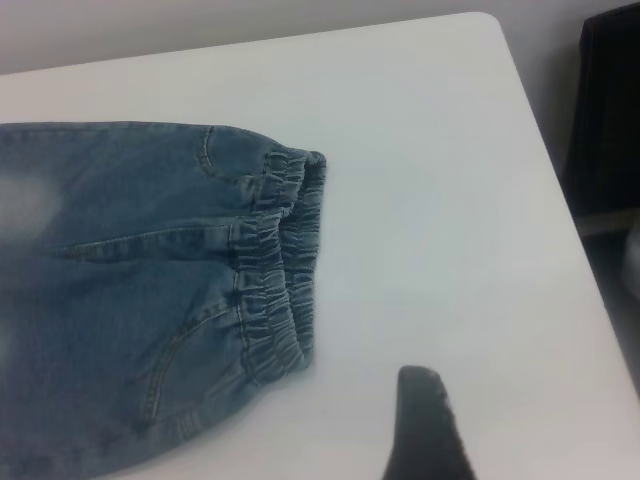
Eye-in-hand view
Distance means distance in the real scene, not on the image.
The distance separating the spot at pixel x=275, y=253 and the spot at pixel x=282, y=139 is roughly 15.7 centimeters.
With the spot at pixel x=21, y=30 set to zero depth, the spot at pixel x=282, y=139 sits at -15.9 centimeters.
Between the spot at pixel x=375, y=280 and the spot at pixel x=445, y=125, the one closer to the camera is the spot at pixel x=375, y=280.
